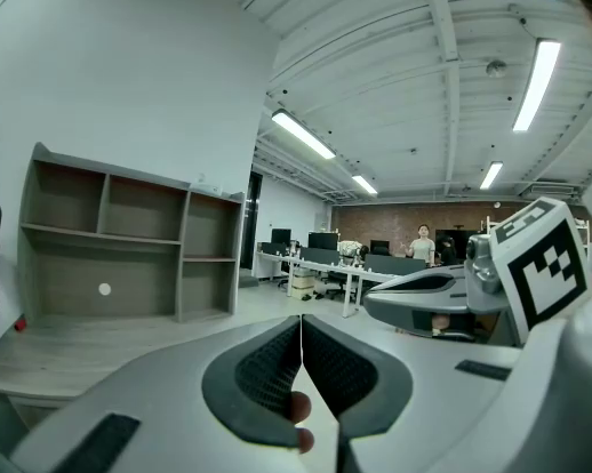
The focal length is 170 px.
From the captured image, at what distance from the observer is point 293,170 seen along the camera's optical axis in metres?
4.126

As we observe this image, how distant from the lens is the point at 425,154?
2.553 meters

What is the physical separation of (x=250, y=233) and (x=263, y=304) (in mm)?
1837

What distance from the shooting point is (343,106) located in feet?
6.192

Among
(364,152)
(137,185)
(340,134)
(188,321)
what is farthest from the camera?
(364,152)

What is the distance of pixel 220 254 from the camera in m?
0.856

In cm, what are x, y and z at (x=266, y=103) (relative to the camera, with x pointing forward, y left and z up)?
(182.8, 37.0, 168.0)

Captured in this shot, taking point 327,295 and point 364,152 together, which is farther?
point 327,295

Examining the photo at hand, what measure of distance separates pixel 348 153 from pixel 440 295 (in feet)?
11.534

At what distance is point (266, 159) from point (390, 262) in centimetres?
322.6

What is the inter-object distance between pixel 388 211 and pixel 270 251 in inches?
141.80

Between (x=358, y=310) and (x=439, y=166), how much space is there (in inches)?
129.38

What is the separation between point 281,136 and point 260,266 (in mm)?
2924

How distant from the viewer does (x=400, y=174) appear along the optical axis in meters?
3.506

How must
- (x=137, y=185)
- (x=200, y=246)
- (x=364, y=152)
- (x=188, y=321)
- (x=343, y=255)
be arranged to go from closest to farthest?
(x=137, y=185) → (x=188, y=321) → (x=200, y=246) → (x=364, y=152) → (x=343, y=255)

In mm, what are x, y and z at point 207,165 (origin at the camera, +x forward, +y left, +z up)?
(754, 435, 348)

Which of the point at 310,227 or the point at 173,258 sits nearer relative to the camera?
the point at 173,258

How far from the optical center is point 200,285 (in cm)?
78.1

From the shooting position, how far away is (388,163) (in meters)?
3.202

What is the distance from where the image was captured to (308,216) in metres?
5.254

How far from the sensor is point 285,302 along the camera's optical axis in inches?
118.30

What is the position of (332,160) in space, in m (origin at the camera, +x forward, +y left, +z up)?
(3.120, -0.696, 1.468)

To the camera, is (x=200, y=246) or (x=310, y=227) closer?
(x=200, y=246)
